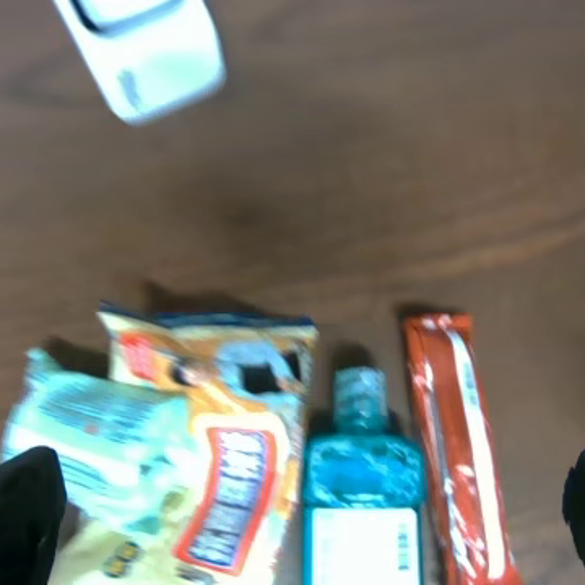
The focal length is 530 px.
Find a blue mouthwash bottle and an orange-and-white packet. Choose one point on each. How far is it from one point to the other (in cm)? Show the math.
Blue mouthwash bottle: at (363, 462), depth: about 30.1 cm
Orange-and-white packet: at (467, 506), depth: about 30.9 cm
Offset across the image: about 6.8 cm
Depth offset = 30.9 - 30.1 = 0.8 cm
Total distance = sqrt(offset across the image^2 + depth offset^2) = sqrt(6.8^2 + 0.8^2) = 6.8 cm
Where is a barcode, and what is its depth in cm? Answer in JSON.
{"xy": [402, 527], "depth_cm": 29.3}
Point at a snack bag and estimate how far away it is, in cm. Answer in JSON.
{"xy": [221, 359], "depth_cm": 29.8}
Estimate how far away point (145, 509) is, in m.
0.273
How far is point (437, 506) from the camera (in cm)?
31.6
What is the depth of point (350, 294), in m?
0.357
